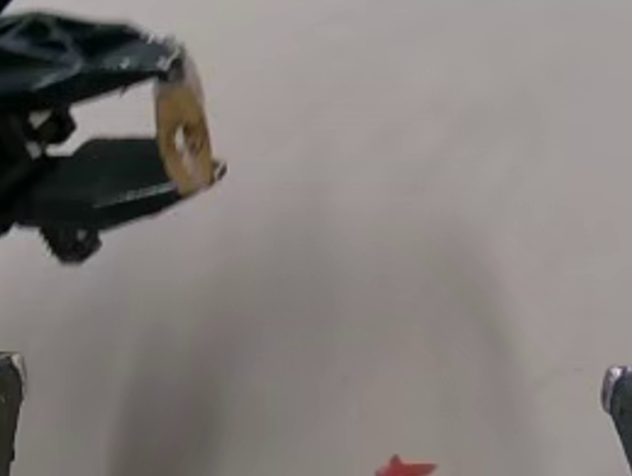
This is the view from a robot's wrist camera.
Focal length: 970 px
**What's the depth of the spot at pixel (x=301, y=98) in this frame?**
36.8 centimetres, roughly.

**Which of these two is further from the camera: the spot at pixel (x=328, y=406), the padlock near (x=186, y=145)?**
That's the spot at pixel (x=328, y=406).

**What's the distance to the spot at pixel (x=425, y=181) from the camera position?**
About 29.5 centimetres from the camera.

